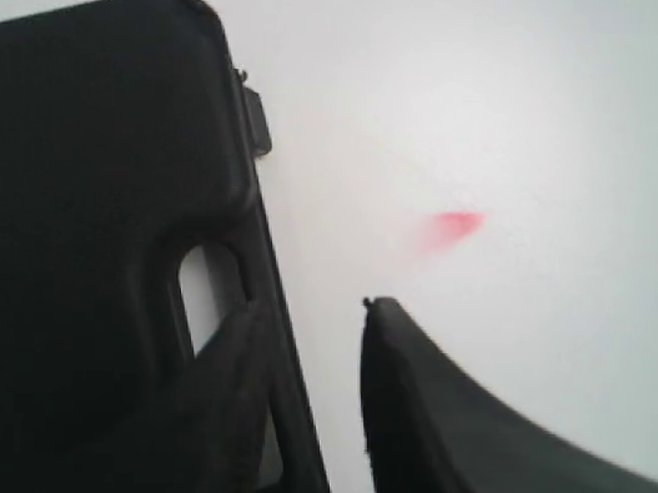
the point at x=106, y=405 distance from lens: 20.1 cm
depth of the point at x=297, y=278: 25.6 cm
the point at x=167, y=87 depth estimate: 20.3 cm
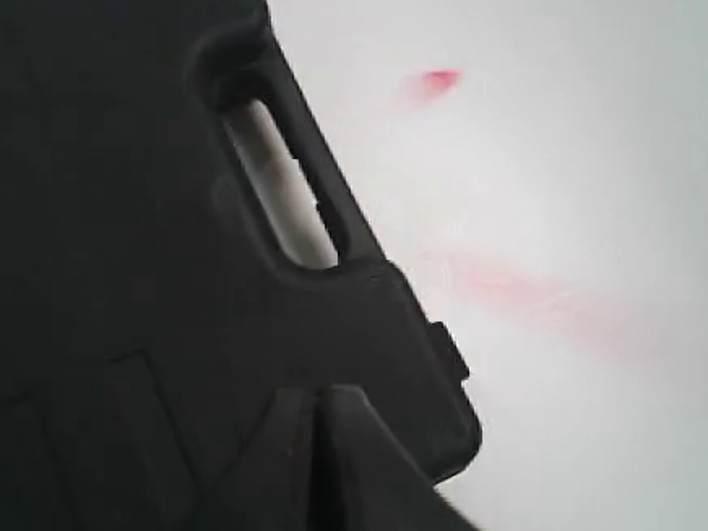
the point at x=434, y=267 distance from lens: 35.5 cm
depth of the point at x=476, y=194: 36.9 cm
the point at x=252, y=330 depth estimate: 27.9 cm
